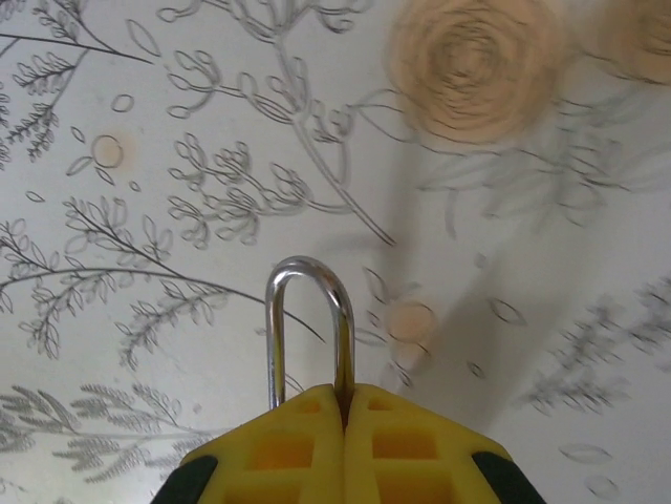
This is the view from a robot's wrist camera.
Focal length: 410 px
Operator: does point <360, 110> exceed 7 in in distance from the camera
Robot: No.
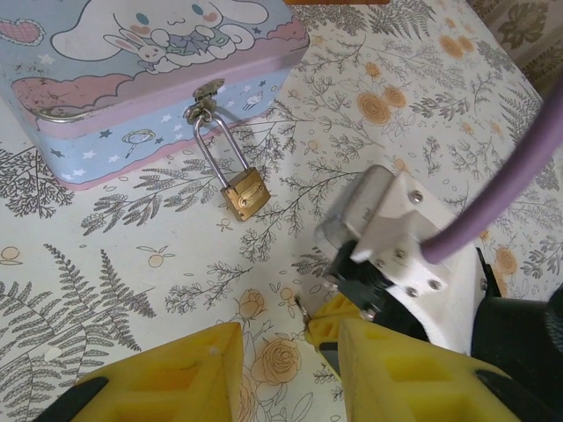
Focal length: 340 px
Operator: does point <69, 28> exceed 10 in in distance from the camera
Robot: No.
